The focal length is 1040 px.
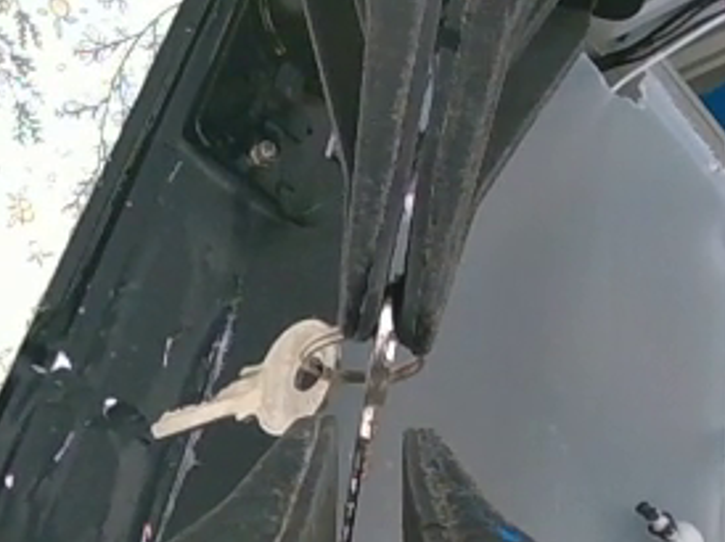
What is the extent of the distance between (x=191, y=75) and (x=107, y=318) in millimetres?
129

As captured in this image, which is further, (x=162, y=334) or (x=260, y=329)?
(x=260, y=329)

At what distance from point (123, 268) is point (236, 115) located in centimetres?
10.2

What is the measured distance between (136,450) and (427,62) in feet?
0.938

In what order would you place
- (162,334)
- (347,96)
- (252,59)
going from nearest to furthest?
(347,96), (162,334), (252,59)

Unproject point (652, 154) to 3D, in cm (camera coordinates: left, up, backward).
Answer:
(-22.7, 9.1, -81.6)

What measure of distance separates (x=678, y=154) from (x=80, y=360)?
606 mm

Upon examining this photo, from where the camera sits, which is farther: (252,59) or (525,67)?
(252,59)

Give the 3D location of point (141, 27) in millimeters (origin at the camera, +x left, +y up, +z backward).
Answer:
(96, 106, -459)

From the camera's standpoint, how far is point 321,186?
506mm

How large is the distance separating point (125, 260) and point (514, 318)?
0.868 feet

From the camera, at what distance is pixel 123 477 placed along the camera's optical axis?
15.05 inches

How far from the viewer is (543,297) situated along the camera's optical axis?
0.633 meters

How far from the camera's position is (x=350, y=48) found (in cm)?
17.5

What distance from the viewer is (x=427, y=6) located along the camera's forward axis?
0.134 meters

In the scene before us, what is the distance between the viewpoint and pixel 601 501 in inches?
24.03

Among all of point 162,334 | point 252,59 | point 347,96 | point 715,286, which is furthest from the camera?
point 715,286

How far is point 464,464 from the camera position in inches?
20.77

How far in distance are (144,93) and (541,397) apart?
0.288 m

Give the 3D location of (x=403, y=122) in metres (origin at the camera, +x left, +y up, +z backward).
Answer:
(-0.005, 0.019, -0.135)

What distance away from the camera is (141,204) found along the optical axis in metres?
0.429

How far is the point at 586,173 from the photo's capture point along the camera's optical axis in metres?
0.722
